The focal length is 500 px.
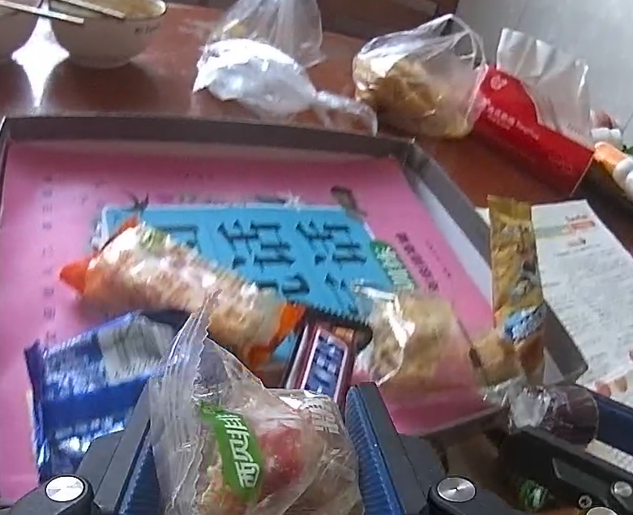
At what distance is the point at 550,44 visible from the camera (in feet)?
3.294

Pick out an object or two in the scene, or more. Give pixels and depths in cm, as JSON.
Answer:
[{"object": "green-labelled snack packet", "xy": [257, 460], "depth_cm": 9.9}]

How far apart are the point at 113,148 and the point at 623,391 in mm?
403

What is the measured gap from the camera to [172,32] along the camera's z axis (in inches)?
21.30

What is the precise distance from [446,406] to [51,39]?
49.7 cm

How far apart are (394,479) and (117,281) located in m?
0.157

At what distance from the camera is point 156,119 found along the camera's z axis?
0.968 feet

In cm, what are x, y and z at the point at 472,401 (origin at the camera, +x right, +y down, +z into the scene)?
(7.6, 6.8, 22.6)

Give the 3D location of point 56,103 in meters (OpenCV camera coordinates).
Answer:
(-0.204, -0.124, 0.346)

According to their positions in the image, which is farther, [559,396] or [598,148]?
[598,148]

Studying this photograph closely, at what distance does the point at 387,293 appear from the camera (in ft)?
0.823

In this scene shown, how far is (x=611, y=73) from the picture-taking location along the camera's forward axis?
2.876 ft

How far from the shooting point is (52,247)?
0.224 meters

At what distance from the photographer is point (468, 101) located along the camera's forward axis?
519mm

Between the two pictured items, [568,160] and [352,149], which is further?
[568,160]

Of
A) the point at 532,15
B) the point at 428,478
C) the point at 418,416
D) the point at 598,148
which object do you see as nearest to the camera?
the point at 428,478

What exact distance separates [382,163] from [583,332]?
0.210 meters

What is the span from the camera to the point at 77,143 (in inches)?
10.86
